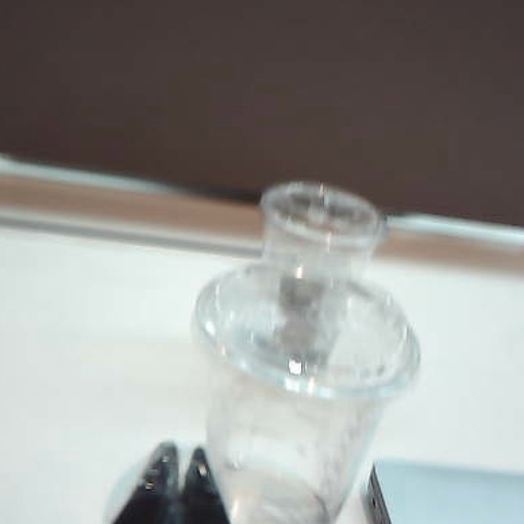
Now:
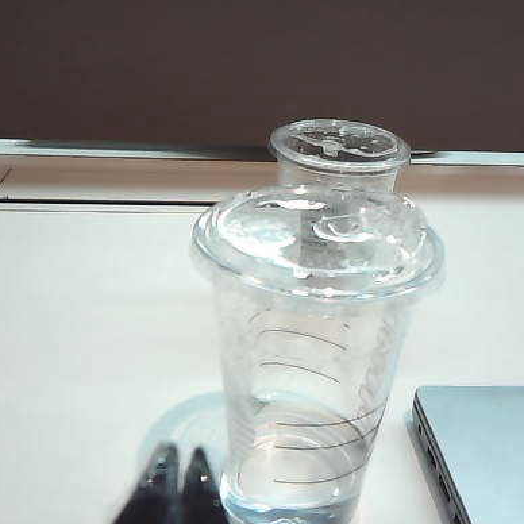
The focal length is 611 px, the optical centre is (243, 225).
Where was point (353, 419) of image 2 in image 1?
[320, 494]
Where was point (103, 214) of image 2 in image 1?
[84, 244]
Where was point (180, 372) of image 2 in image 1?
[149, 418]
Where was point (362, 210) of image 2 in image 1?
[349, 302]
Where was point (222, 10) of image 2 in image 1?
[222, 61]
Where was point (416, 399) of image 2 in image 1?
[373, 472]
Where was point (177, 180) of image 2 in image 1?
[159, 216]
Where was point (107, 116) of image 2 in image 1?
[97, 146]
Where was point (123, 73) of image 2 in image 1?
[119, 108]
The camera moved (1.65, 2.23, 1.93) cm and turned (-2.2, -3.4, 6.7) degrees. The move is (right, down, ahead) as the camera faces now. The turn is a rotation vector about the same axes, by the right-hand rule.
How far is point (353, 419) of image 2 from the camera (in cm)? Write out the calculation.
Same point in image 1: (320, 494)
Lens distortion: small
With the camera's turn undone = (320, 494) rotated by (2.2, 3.4, -6.7) degrees = (385, 456)
Disparity in y = 456 - 419 = 37 px
Pixels from centre = 456 - 225 = 231 px
Depth = (focal length * move down - pixels from centre * move ahead) / disparity = (611 * 2.23 - 231 * 1.93) / 37 = (1362.53 - 445.83) / 37 = 916.7 / 37 = 24.8 cm
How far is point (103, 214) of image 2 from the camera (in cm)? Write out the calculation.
Same point in image 1: (84, 244)
Lens distortion: small
With the camera's turn undone = (84, 244) rotated by (2.2, 3.4, -6.7) degrees = (124, 237)
Disparity in y = 237 - 214 = 23 px
Pixels from centre = 237 - 225 = 12 px
Depth = (focal length * move down - pixels from centre * move ahead) / disparity = (611 * 2.23 - 12 * 1.93) / 23 = (1362.53 - 23.16) / 23 = 1339.37 / 23 = 58.2 cm
